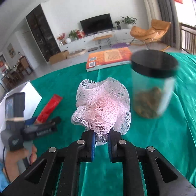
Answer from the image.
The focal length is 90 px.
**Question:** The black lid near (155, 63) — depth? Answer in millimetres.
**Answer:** About 92 millimetres from the camera.

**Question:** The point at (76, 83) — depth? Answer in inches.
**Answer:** It's 12.8 inches away.

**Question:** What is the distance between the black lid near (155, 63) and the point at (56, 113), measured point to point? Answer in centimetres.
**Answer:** roughly 26.2 centimetres

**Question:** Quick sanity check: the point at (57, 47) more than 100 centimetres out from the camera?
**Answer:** Yes.

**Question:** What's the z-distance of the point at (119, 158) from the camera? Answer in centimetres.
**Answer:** It's about 6.1 centimetres away.

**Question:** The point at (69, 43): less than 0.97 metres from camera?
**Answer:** No.

